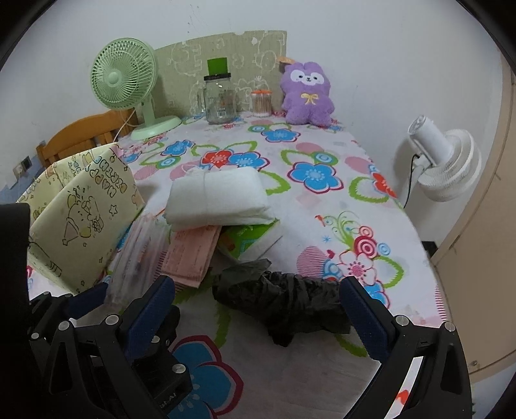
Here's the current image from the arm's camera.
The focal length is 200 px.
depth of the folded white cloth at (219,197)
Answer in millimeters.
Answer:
161mm
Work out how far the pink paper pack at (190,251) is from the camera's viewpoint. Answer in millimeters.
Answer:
154mm
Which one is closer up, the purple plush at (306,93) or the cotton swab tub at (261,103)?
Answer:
the purple plush
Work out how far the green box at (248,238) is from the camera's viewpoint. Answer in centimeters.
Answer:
16.6cm
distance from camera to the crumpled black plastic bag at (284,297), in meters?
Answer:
0.114m
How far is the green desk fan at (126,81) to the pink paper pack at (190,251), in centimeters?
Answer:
48.8cm
